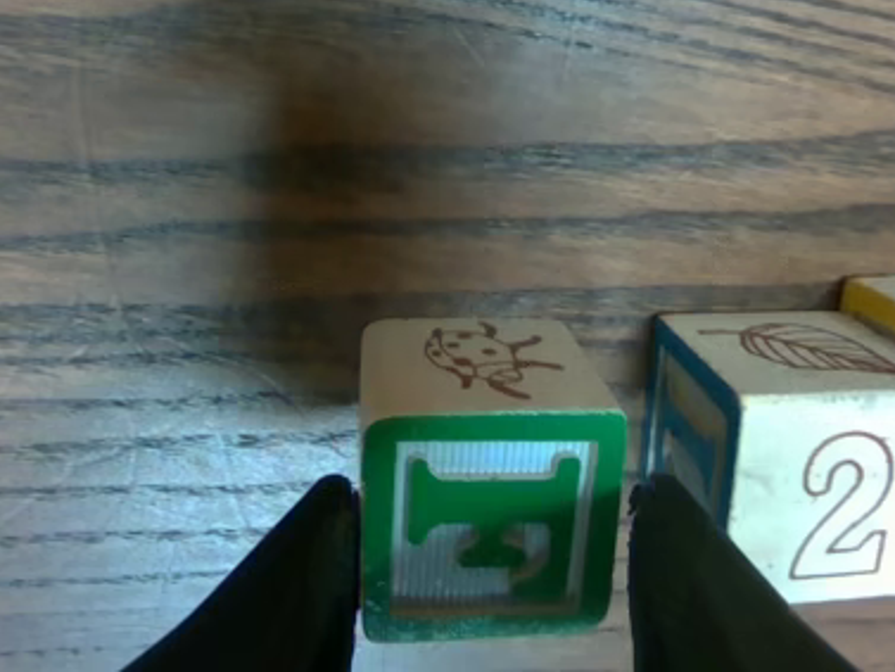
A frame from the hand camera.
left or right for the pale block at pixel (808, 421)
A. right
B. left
A
